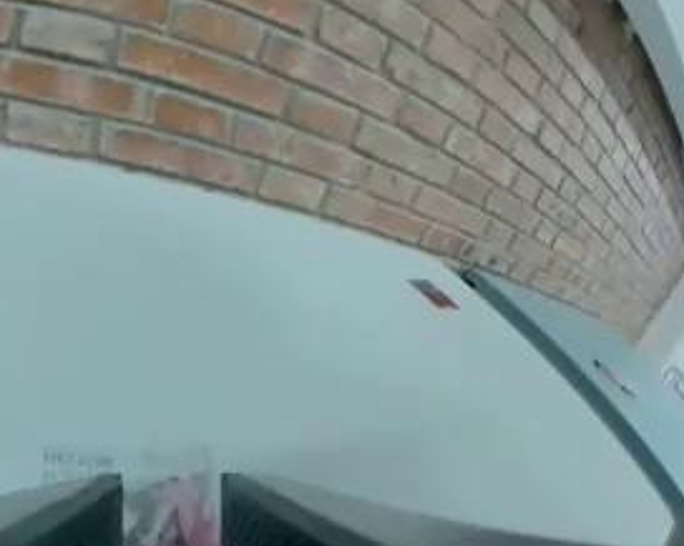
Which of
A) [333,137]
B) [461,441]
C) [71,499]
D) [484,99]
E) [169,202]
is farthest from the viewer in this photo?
[484,99]

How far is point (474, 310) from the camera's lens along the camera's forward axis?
24.08 inches

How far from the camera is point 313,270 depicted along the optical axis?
439 mm

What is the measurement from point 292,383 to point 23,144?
42.7 centimetres

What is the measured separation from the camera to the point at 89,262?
237mm

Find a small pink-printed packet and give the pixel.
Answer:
(174, 544)

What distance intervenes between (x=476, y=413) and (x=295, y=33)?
0.475 m

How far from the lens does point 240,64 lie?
444mm

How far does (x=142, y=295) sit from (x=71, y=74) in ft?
1.041

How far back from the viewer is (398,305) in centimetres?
47.6

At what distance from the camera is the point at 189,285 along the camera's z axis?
28.5 cm

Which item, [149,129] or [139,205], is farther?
[149,129]

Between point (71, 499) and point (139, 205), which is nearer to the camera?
point (71, 499)

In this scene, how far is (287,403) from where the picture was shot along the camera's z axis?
232 millimetres

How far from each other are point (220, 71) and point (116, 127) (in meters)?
0.149

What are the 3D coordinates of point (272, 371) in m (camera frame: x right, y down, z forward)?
(-0.044, 0.066, 0.251)

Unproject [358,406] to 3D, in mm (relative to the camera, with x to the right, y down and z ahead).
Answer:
(15, 92, 268)

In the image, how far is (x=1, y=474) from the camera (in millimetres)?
94
